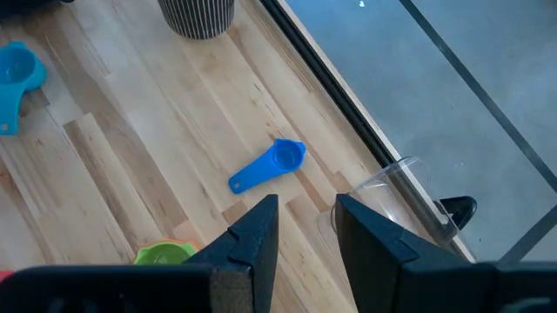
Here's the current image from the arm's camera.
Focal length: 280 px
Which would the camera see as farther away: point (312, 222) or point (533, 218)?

Point (533, 218)

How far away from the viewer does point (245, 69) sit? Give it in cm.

51.0 cm

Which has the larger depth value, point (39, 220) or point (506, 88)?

Point (506, 88)

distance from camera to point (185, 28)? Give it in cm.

48.2 cm

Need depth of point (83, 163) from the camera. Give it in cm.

42.6 cm

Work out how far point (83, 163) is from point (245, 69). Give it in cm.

30.2 cm

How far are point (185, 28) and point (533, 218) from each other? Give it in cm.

189.3 cm

